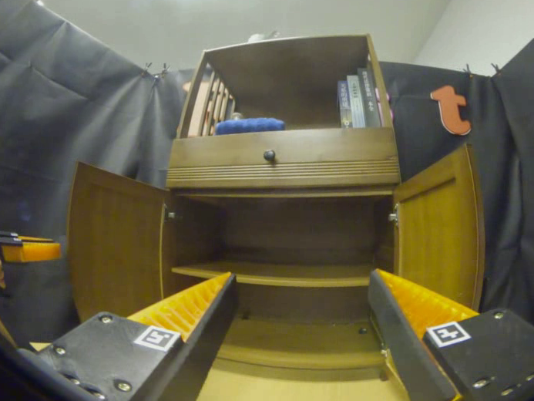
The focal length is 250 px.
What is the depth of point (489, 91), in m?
1.005
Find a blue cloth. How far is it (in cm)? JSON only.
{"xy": [263, 123], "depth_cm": 61.7}
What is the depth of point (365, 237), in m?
0.875
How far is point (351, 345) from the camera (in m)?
0.552
